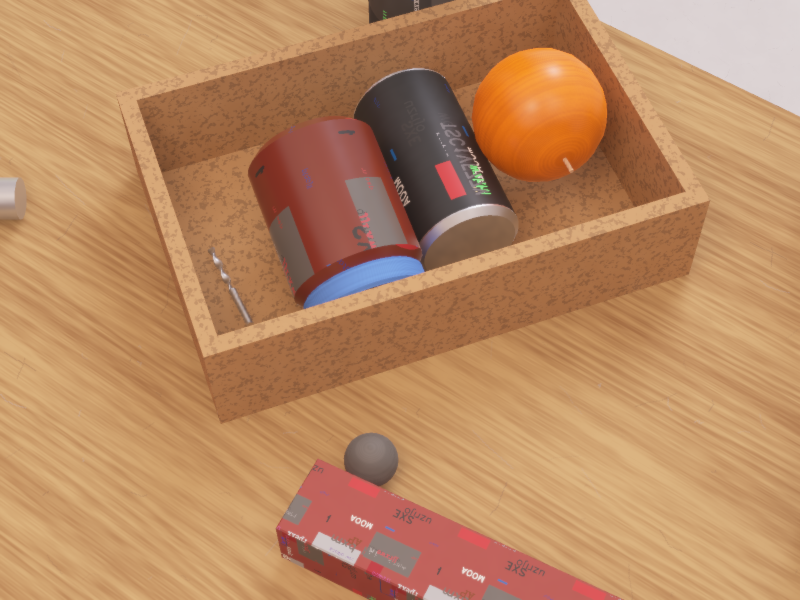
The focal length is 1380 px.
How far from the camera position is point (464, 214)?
0.794 metres

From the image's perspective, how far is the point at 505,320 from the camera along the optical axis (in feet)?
2.678

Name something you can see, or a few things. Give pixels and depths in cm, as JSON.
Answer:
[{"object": "jar", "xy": [333, 210], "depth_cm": 76.6}, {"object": "can", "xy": [437, 167], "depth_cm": 81.1}]

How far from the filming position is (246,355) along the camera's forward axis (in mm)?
747

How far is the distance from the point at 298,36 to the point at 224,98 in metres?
0.126

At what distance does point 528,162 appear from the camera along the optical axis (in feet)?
2.657

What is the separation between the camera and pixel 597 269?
806 mm

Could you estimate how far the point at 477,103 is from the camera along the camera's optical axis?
82.0 centimetres

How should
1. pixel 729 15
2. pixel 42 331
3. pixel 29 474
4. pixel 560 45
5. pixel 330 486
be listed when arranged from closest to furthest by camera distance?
pixel 330 486 → pixel 29 474 → pixel 42 331 → pixel 560 45 → pixel 729 15

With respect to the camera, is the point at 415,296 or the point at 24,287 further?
the point at 24,287

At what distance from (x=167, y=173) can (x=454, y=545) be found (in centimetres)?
33.1

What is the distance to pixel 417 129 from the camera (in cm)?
82.8

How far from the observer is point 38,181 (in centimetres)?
89.6

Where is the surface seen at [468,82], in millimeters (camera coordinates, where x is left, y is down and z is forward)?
(-46, -147, 931)

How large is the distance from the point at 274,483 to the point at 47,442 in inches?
5.30

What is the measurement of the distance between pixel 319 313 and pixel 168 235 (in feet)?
0.335

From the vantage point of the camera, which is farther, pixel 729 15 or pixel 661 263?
pixel 729 15

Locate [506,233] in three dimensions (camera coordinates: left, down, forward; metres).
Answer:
(-0.063, -0.040, 0.821)
